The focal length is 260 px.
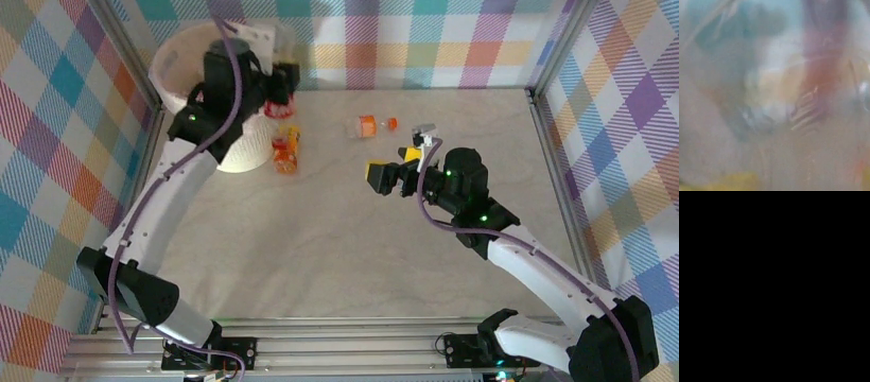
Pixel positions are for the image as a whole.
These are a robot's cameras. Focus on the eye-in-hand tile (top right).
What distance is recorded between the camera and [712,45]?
1.127 ft

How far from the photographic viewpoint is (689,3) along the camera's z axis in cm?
33.8

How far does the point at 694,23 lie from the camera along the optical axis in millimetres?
342

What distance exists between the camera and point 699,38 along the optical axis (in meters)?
0.346

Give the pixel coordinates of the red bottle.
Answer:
(811, 112)
